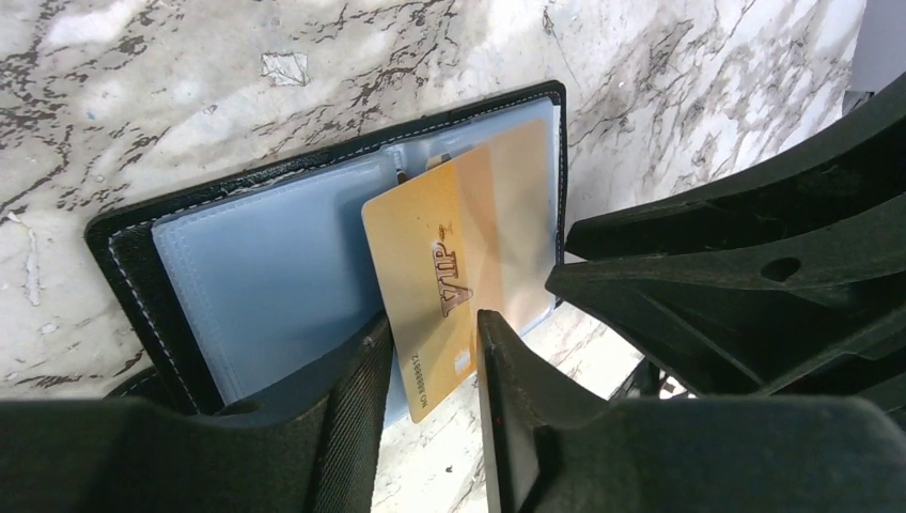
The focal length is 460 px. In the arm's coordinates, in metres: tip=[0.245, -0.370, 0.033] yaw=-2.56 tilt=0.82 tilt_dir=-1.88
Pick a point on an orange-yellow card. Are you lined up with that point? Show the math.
Orange-yellow card: at (454, 269)
Going straight down, the gripper lands at: (427, 315)
Offset right in the picture ~ 0.013 m
Offset up in the picture ~ 0.012 m
Picture right, in the arm's axes = (cos(yaw), sin(yaw)) = (cos(-2.56), sin(-2.56)) = (-0.836, -0.549)
Picture up, in the arm's axes = (-sin(yaw), cos(yaw)) = (0.549, -0.836)
Move = offset right * picture right + offset up * picture up = 0.013 * (-0.836, -0.549) + 0.012 * (0.549, -0.836) = (-0.004, -0.017) m
Goal = tip + move = (0.245, -0.370) + (-0.004, -0.017) = (0.241, -0.387) m
Distance to move = sqrt((-0.004)**2 + (-0.017)**2) = 0.017 m
Lined up (within 0.02 m)? 0.017 < 0.02, so yes
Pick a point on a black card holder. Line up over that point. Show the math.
Black card holder: at (118, 232)
Going straight down, the gripper lands at: (427, 315)
Offset right in the picture ~ -0.074 m
Offset up in the picture ~ 0.042 m
Picture right, in the arm's axes = (cos(yaw), sin(yaw)) = (cos(-2.56), sin(-2.56)) = (-0.836, -0.549)
Picture up, in the arm's axes = (-sin(yaw), cos(yaw)) = (0.549, -0.836)
Move = offset right * picture right + offset up * picture up = -0.074 * (-0.836, -0.549) + 0.042 * (0.549, -0.836) = (0.085, 0.006) m
Goal = tip + move = (0.245, -0.370) + (0.085, 0.006) = (0.330, -0.364) m
Distance to move = sqrt(0.085**2 + 0.006**2) = 0.085 m
Lined up before moving (within 0.02 m)? 0.085 >= 0.02, so no
